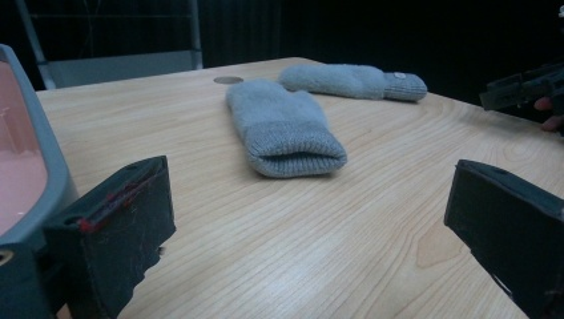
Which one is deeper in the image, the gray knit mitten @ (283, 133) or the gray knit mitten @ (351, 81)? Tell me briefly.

The gray knit mitten @ (351, 81) is further.

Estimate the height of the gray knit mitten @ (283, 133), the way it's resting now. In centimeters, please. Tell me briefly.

It stands 3.8 centimeters high.

